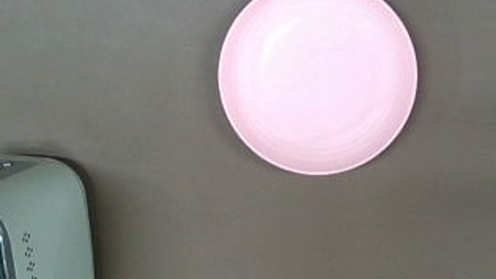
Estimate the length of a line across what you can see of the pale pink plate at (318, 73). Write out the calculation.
True size ~ 20.4 cm
Opposite edges: (218, 76), (418, 76)
Apparent size = 418 - 218 = 200 px
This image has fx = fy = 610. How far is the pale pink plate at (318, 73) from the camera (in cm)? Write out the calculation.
Distance = focal length * true size / apparent size = 610 * 20.4 / 200 = 62.2 cm
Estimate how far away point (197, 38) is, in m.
0.637
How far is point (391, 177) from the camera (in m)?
0.648
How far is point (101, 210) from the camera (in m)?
0.669
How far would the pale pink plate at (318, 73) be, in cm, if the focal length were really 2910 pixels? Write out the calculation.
Distance = focal length * true size / apparent size = 2910 * 20.4 / 200 = 296.8 cm
